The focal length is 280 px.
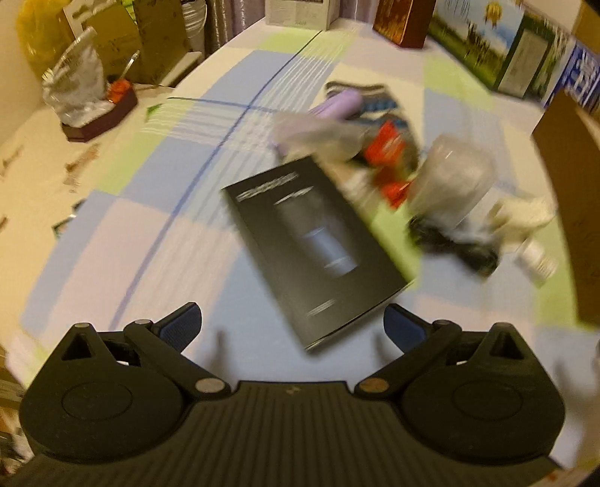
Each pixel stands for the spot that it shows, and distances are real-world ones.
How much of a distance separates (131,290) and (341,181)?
20.3cm

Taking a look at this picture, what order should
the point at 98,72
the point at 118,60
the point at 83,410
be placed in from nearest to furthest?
1. the point at 83,410
2. the point at 98,72
3. the point at 118,60

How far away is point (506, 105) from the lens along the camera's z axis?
0.384 meters

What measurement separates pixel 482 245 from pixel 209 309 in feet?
0.788

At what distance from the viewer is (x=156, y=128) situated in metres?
0.302

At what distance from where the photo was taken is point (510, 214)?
0.203m

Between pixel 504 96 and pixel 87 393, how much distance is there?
68.7 cm

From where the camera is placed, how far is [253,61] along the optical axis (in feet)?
1.243

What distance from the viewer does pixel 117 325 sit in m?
0.188

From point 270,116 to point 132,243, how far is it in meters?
0.210

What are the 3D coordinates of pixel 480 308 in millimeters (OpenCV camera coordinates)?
(166, 62, 205)

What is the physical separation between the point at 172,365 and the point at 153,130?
12.70 inches

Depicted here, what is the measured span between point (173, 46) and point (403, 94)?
1.080 m

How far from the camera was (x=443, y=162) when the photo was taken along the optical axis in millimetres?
187

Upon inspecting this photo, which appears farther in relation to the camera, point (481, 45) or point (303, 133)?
point (481, 45)

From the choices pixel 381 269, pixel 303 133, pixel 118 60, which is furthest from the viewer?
pixel 118 60

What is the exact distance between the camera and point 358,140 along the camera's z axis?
240mm

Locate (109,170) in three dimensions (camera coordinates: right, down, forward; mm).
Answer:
(-215, -79, 266)

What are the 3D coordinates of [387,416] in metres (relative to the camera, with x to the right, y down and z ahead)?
(0.020, 0.038, 0.049)

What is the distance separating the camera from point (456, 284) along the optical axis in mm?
217

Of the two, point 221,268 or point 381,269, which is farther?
point 221,268

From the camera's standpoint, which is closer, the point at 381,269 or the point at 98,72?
the point at 381,269

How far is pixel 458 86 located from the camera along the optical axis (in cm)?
39.0
